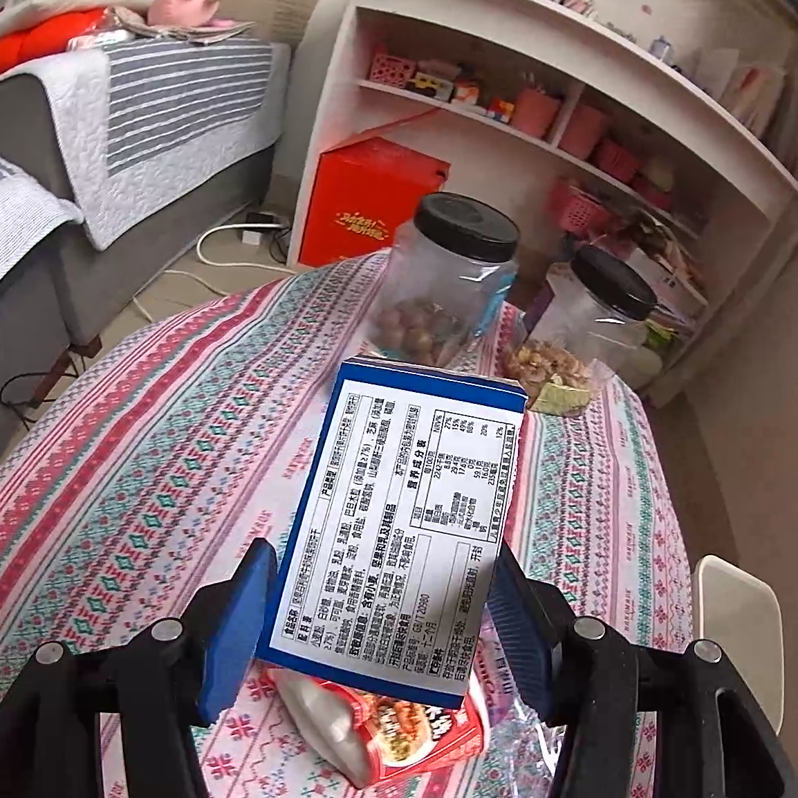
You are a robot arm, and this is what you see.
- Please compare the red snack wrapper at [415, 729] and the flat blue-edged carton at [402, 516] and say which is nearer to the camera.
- The flat blue-edged carton.
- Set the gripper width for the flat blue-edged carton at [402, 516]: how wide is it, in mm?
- 54 millimeters.
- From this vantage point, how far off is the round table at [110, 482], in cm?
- 26.5 centimeters.
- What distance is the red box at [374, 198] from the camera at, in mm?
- 802 millimeters.
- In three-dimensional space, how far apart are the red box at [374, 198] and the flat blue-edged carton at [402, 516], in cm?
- 87.7 centimeters.
